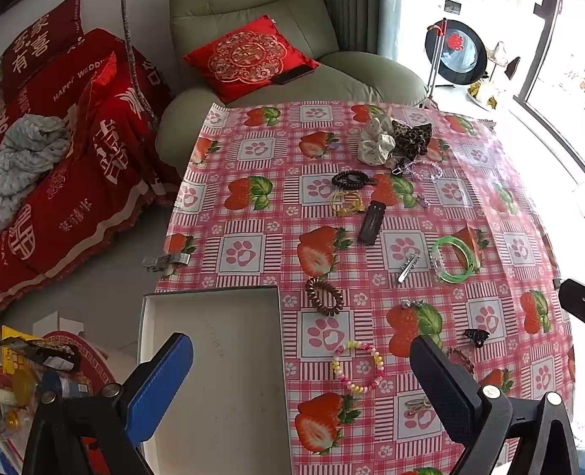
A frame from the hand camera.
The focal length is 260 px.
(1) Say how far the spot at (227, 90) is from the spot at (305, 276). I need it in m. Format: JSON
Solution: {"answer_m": 0.83}
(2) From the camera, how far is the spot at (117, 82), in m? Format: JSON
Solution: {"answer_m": 0.81}
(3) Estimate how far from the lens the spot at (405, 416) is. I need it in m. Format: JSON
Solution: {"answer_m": 0.25}
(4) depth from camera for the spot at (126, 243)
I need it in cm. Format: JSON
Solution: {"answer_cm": 109}
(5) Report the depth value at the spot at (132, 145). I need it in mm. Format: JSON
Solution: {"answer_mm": 772}
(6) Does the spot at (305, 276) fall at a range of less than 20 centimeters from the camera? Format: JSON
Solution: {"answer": false}
